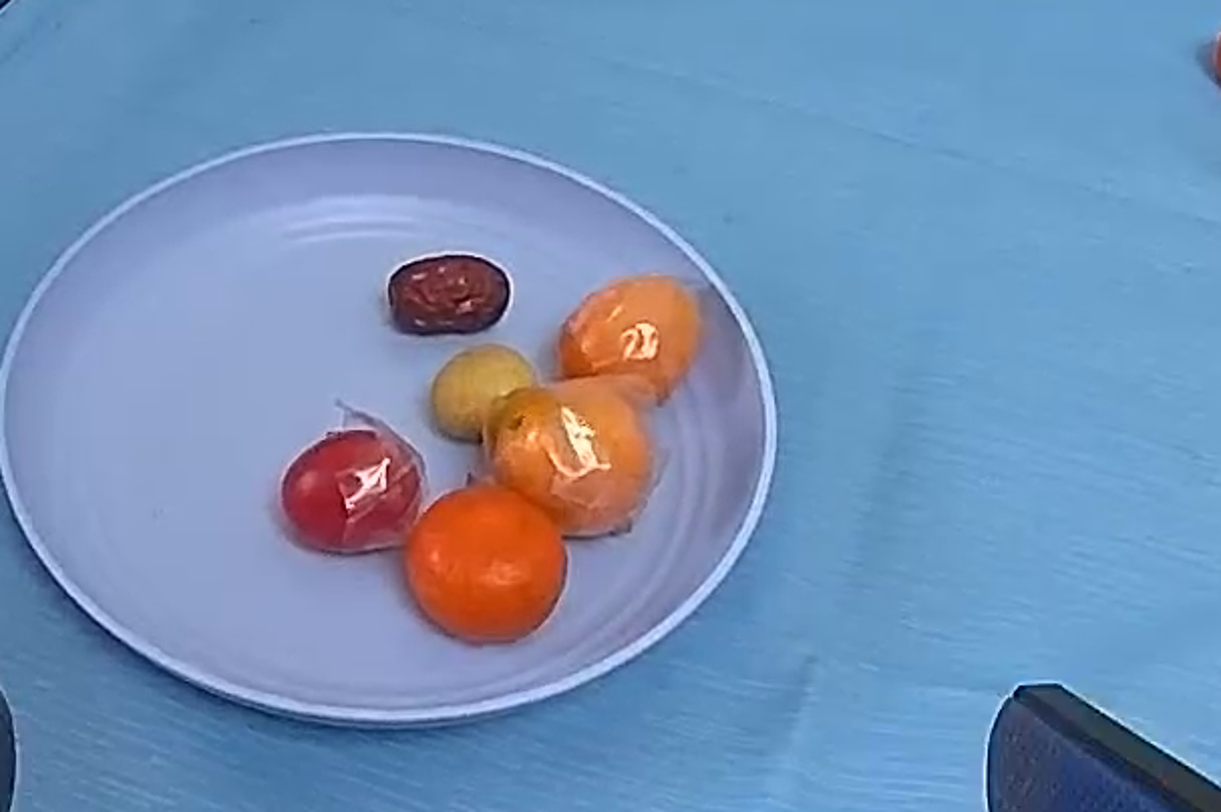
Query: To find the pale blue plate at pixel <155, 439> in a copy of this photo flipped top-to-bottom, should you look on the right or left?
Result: left
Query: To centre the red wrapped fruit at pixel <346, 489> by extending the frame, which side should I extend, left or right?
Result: left
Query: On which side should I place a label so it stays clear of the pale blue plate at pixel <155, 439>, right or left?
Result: right
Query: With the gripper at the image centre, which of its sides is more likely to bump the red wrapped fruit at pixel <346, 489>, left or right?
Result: left
